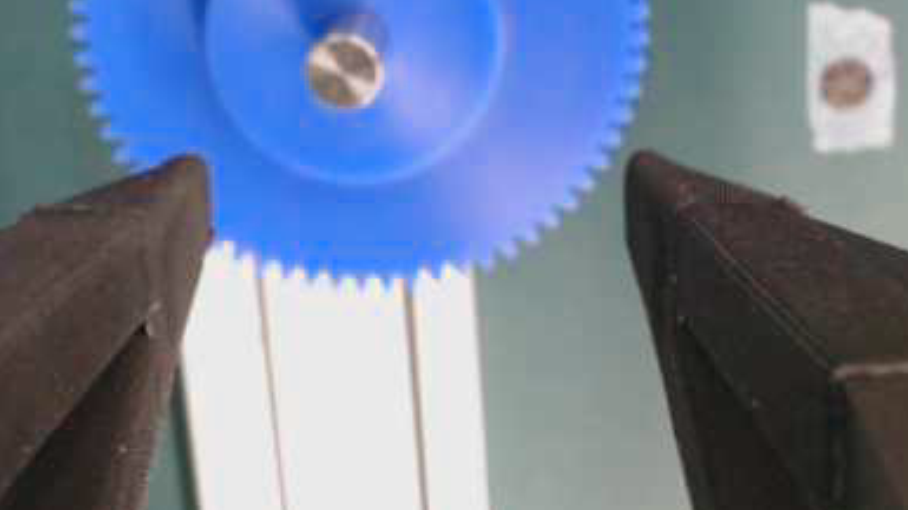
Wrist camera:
| the grey pin grasp width | 0.012 m |
| depth to the grey pin | 0.241 m |
